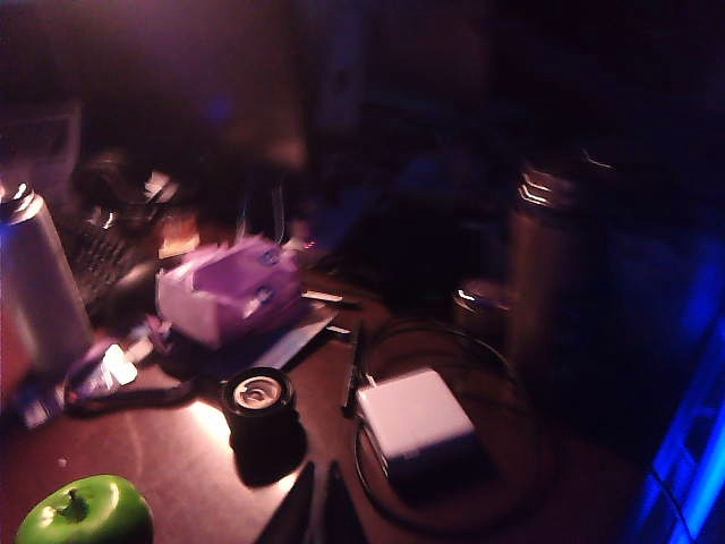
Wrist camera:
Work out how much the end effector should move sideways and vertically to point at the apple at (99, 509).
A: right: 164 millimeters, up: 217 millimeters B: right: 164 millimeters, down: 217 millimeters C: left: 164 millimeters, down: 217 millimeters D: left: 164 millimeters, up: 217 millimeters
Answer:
C
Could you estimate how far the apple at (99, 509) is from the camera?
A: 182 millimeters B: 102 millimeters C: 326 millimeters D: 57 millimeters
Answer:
C
